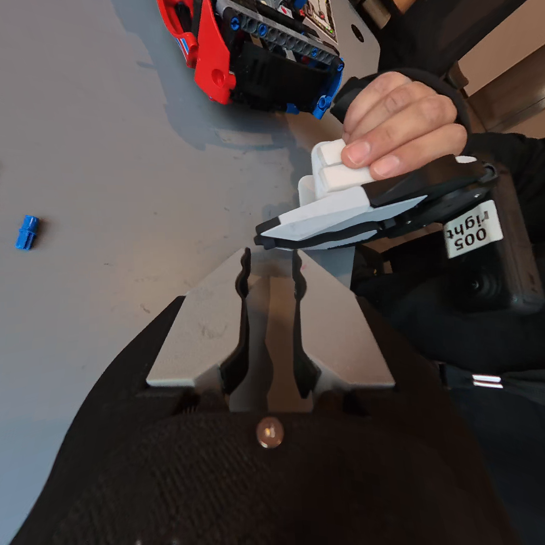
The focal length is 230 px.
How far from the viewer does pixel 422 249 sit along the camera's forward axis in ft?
2.058

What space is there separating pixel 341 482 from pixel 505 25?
595.6cm

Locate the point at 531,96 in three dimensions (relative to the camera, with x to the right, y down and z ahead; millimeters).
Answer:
(4150, -2825, 3668)

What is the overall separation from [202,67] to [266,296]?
0.496 feet

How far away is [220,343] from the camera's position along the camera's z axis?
2.93 inches

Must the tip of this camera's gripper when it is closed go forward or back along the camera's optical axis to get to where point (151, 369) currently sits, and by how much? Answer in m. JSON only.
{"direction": "back", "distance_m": 0.086}

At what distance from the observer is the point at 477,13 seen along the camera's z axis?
855 mm

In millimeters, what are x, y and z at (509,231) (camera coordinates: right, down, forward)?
(155, -27, 149)

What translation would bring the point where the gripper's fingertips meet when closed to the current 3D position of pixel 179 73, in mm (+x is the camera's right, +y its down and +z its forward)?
(-73, -142, 28)

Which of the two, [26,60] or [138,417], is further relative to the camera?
[26,60]

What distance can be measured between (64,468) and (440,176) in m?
0.179

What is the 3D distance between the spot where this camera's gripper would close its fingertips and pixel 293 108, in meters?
0.146

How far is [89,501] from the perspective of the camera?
0.133 ft

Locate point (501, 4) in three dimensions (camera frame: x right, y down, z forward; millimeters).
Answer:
(836, -975, 833)

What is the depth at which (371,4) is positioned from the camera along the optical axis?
0.481 meters

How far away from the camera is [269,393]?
0.153m

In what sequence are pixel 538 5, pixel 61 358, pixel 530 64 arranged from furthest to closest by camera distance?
pixel 530 64, pixel 538 5, pixel 61 358

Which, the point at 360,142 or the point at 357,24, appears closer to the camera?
the point at 360,142

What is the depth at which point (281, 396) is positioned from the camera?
0.517 feet

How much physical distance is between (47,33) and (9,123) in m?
0.069

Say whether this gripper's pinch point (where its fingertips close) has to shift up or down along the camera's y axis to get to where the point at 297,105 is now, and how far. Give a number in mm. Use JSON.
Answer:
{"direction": "up", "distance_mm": 124}

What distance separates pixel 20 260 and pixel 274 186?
17.1cm

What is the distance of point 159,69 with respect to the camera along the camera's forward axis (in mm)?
172

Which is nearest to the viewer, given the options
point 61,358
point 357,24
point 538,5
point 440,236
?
point 61,358

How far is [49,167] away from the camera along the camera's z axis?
0.392 feet

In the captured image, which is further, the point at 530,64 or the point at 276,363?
the point at 530,64

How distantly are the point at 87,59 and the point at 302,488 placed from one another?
23.6 cm
